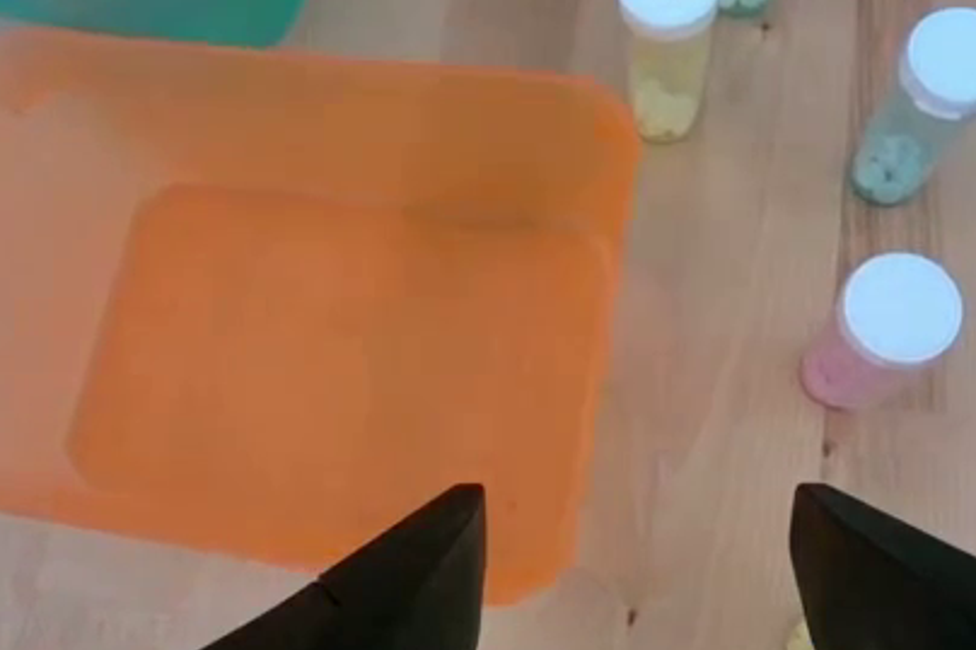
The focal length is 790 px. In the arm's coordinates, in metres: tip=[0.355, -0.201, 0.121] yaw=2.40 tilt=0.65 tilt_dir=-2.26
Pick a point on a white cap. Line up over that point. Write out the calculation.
White cap: at (670, 6)
Going straight down, the gripper lands at: (617, 582)
Offset right in the image ≈ 0.015 m
Offset up in the image ≈ 0.140 m
Image right, in the arm's axes = (cos(yaw), sin(yaw)) = (cos(2.40), sin(2.40)) = (-0.737, 0.675)
Image up, in the arm's axes = (-sin(yaw), cos(yaw)) = (-0.675, -0.737)
Move = offset right × image right + offset up × image up = 0.015 × (-0.737, 0.675) + 0.140 × (-0.675, -0.737) = (-0.106, -0.093) m
New position = tip + move = (0.355, -0.201) + (-0.106, -0.093) = (0.249, -0.294) m
Length of the move = √((-0.106)² + (-0.093)²) = 0.141 m
Lined up to begin with (within 0.02 m)? 0.141 ≥ 0.02, so no
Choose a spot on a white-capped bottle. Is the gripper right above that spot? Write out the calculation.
White-capped bottle: at (960, 47)
Going straight down, the gripper lands at: (617, 582)
Offset right in the image ≈ 0.085 m
Offset up in the image ≈ 0.123 m
Image right, in the arm's axes = (cos(yaw), sin(yaw)) = (cos(2.40), sin(2.40)) = (-0.737, 0.675)
Image up, in the arm's axes = (-sin(yaw), cos(yaw)) = (-0.675, -0.737)
Move = offset right × image right + offset up × image up = 0.085 × (-0.737, 0.675) + 0.123 × (-0.675, -0.737) = (-0.146, -0.033) m
New position = tip + move = (0.355, -0.201) + (-0.146, -0.033) = (0.209, -0.234) m
Length of the move = √((-0.146)² + (-0.033)²) = 0.150 m
Lined up (within 0.02 m)? 0.150 ≥ 0.02, so no
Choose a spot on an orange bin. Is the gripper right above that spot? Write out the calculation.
Orange bin: at (242, 320)
Going straight down, the gripper lands at: (617, 582)
Offset right in the image ≈ -0.123 m
Offset up in the image ≈ 0.085 m
Image right, in the arm's axes = (cos(yaw), sin(yaw)) = (cos(2.40), sin(2.40)) = (-0.737, 0.675)
Image up, in the arm's axes = (-sin(yaw), cos(yaw)) = (-0.675, -0.737)
Move = offset right × image right + offset up × image up = -0.123 × (-0.737, 0.675) + 0.085 × (-0.675, -0.737) = (0.033, -0.146) m
New position = tip + move = (0.355, -0.201) + (0.033, -0.146) = (0.388, -0.347) m
Length of the move = √(0.033² + (-0.146)²) = 0.150 m
Lined up (within 0.02 m)? 0.150 ≥ 0.02, so no
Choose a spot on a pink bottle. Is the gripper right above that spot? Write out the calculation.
Pink bottle: at (897, 322)
Going straight down, the gripper lands at: (617, 582)
Offset right in the image ≈ 0.062 m
Offset up in the image ≈ 0.053 m
Image right, in the arm's axes = (cos(yaw), sin(yaw)) = (cos(2.40), sin(2.40)) = (-0.737, 0.675)
Image up, in the arm's axes = (-sin(yaw), cos(yaw)) = (-0.675, -0.737)
Move = offset right × image right + offset up × image up = 0.062 × (-0.737, 0.675) + 0.053 × (-0.675, -0.737) = (-0.081, 0.003) m
New position = tip + move = (0.355, -0.201) + (-0.081, 0.003) = (0.274, -0.198) m
Length of the move = √((-0.081)² + 0.003²) = 0.081 m
Lined up (within 0.02 m)? 0.081 ≥ 0.02, so no
